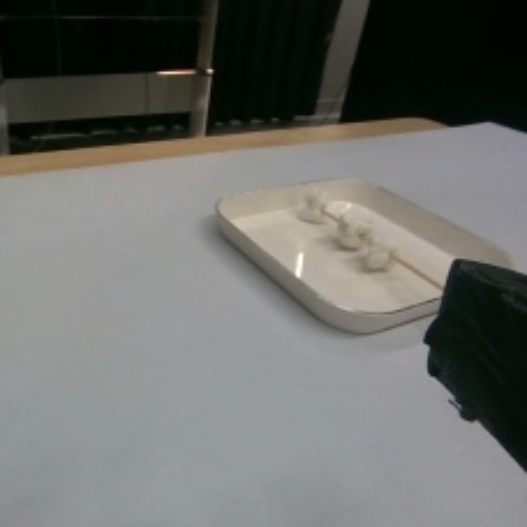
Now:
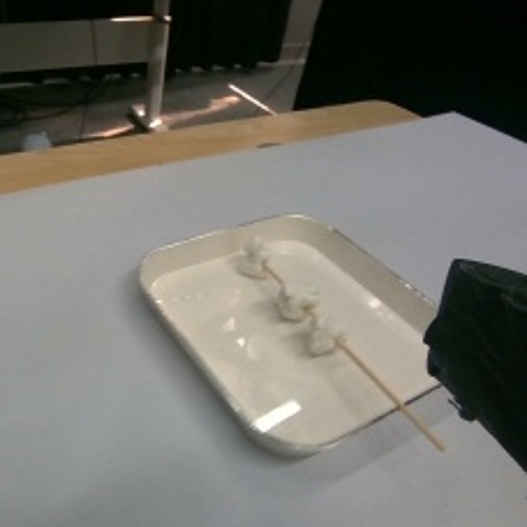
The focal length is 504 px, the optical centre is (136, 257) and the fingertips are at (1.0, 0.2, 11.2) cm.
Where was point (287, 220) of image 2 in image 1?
[340, 183]
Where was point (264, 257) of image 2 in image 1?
[322, 203]
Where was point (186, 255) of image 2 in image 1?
[256, 202]
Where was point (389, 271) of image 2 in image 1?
[433, 216]
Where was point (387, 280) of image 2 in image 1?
[432, 223]
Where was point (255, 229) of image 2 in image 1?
[313, 186]
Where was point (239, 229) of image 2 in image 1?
[299, 187]
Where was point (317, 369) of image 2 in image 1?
[374, 280]
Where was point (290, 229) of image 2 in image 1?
[342, 190]
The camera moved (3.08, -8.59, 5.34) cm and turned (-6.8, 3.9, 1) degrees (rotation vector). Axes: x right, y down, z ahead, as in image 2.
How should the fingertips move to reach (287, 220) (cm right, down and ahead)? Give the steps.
Match in image 1: (340, 183)
Lens distortion: small
With the camera's turn undone = (340, 183) rotated by (6.8, -3.9, -1) degrees = (304, 120)
Disparity in y = 120 - 220 = -100 px
Pixels from centre = 120 - 257 = -137 px
Depth = (focal length × move down - pixels from centre × move ahead) / disparity = (504 × (-8.59) - (-137) × 5.34) / (-100) = (-4329.36 - (-731.58)) / (-100) = -3597.78 / (-100) = 36.0 cm
Right of the camera = (x - centre x) × depth / focal length = (287 - 136) × 36.0 / 504 = 10.8 cm
Down from the camera = (y - centre y) × depth / focal length = (220 - 257) × 36.0 / 504 = -2.6 cm
From the fingertips = (right, down, depth) - fingertips = (10.8, -2.6, 36.0) - (1.0, 0.2, 11.2) = (9.8, -2.8, 24.8) cm
Between the fingers? no
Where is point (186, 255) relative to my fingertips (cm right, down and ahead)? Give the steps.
Match in image 1: (256, 202)
Lens distortion: small
With the camera's turn undone = (256, 202) rotated by (6.8, -3.9, -1) degrees = (221, 140)
Disparity in y = 140 - 255 = -115 px
Pixels from centre = 140 - 257 = -117 px
Depth = (focal length × move down - pixels from centre × move ahead) / disparity = (504 × (-8.59) - (-117) × 5.34) / (-115) = (-4329.36 - (-624.78)) / (-115) = -3704.58 / (-115) = 32.2 cm
Right of the camera = (x - centre x) × depth / focal length = (186 - 136) × 32.2 / 504 = 3.2 cm
Down from the camera = (y - centre y) × depth / focal length = (255 - 257) × 32.2 / 504 = -0.1 cm
From the fingertips = (right, down, depth) - fingertips = (3.2, -0.1, 32.2) - (1.0, 0.2, 11.2) = (2.2, -0.3, 21.0) cm
Between the fingers? no
